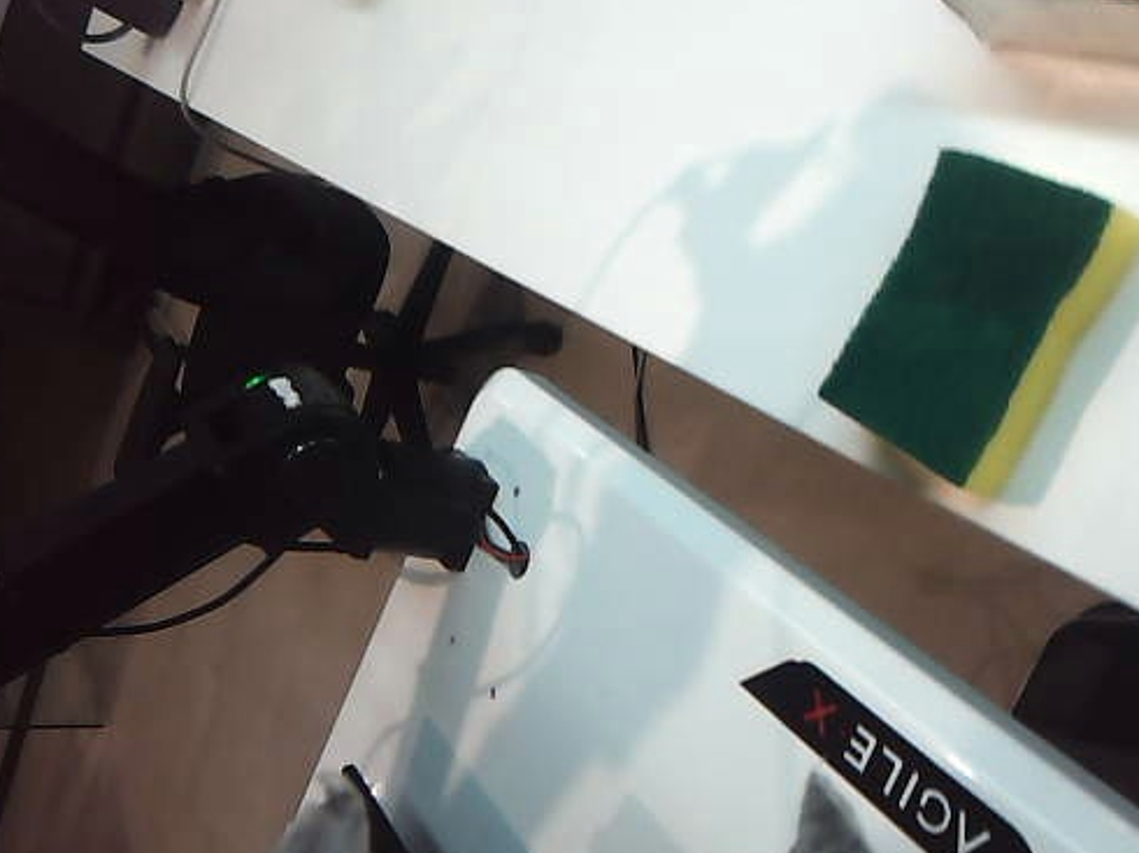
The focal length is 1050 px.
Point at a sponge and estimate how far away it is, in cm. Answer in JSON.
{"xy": [1012, 259], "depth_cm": 34.7}
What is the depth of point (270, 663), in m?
2.607
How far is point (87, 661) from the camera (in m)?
3.585
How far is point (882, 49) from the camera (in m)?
0.444
